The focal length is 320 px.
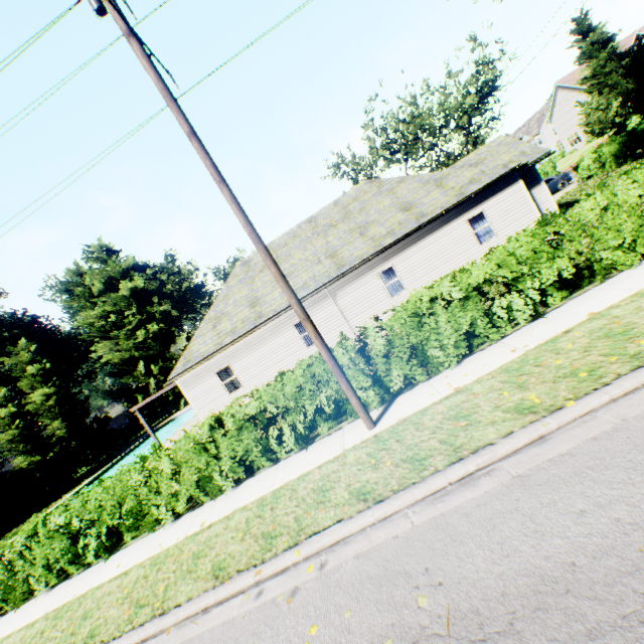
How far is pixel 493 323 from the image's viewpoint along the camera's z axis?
7297 millimetres

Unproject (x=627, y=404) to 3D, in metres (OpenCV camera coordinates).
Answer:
(3.65, 0.98, 3.85)

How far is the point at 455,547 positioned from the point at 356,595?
121 cm

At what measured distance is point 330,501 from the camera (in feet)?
17.0

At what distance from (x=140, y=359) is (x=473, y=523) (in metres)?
46.3

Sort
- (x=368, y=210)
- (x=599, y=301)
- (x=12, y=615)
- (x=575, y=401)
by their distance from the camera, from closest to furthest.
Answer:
(x=575, y=401), (x=599, y=301), (x=12, y=615), (x=368, y=210)

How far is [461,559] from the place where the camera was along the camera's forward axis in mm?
3246

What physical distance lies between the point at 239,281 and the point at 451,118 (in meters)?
30.6

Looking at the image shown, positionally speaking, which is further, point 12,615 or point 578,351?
point 12,615

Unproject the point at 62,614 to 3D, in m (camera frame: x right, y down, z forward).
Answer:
(-5.52, 6.22, 6.86)

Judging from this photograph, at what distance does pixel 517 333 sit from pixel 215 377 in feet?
48.3

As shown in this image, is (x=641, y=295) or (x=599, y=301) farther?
(x=599, y=301)

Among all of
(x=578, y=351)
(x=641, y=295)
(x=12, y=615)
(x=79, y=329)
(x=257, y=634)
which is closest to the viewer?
(x=257, y=634)

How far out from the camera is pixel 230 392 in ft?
58.6

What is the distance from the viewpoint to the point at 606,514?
288 cm

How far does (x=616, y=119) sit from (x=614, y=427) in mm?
46968

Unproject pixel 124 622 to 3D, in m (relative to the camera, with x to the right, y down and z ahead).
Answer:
(-3.27, 4.97, 5.32)

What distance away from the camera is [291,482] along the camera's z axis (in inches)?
257

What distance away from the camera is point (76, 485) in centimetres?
2850

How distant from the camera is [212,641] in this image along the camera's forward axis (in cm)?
408

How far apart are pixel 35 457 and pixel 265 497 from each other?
128 ft

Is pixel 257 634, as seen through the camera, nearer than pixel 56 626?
Yes

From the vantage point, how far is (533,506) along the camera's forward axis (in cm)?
333
